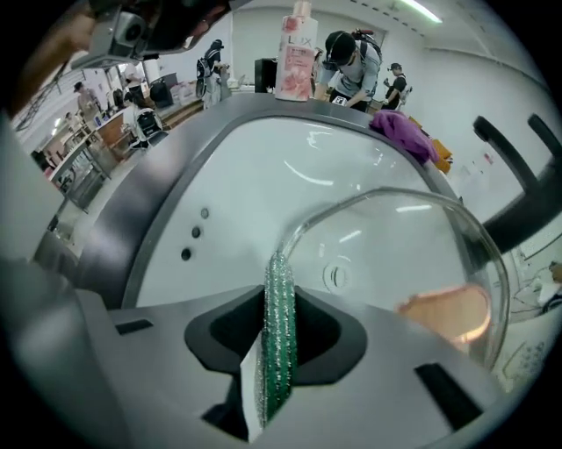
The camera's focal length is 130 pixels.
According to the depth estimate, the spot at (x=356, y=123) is 194 mm from the camera.
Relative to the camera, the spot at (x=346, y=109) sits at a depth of 252 mm.
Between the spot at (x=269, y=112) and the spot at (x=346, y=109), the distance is 221 mm.
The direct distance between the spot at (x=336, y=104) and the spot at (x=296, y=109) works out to 172 mm.
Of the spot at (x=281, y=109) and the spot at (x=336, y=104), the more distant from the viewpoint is the spot at (x=336, y=104).
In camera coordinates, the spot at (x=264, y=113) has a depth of 183 mm.
